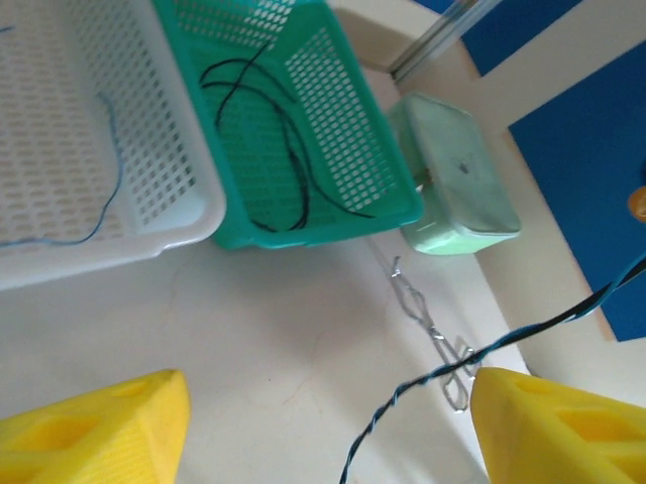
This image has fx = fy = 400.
The lateral shift required before the jaws line up with the teal basket at <359, 173> is four centimetres to the right.
To grasp the white basket at <68, 50>, the jaws have to slide left.
The approach depth from the fingertips to the teal basket at <359, 173> is about forty-four centimetres.
